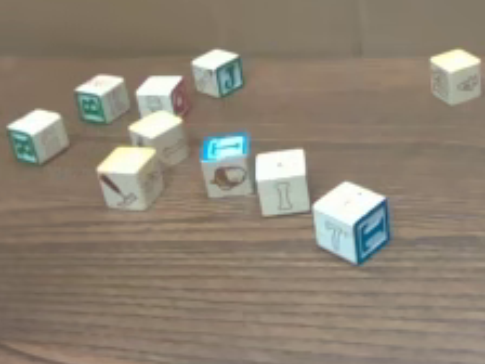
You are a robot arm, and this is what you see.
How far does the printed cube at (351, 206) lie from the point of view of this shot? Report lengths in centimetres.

Around 39.0 centimetres.

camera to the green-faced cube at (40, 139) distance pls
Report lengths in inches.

The camera is 21.1 inches from the green-faced cube at (40, 139).

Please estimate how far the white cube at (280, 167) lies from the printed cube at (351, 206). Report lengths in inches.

~2.5 inches

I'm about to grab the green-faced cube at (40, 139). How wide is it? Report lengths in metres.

Something like 0.042 metres.

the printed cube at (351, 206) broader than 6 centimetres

Nope.

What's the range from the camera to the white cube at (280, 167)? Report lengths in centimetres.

Roughly 43.7 centimetres from the viewpoint.

